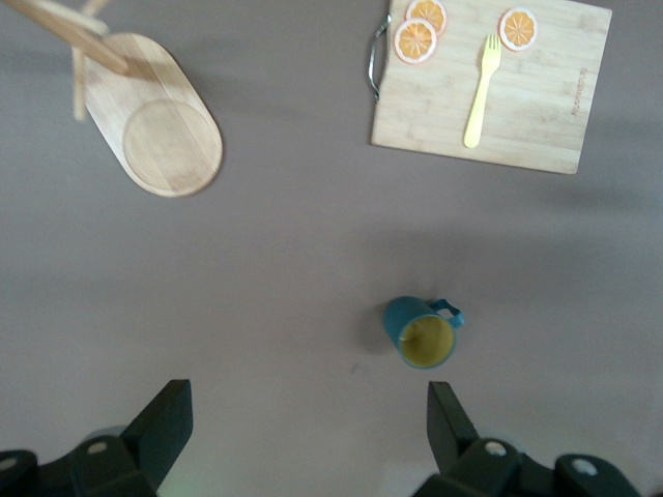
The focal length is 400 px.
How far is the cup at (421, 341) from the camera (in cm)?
57.6
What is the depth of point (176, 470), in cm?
64.4
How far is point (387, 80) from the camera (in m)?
0.559
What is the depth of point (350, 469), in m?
0.686
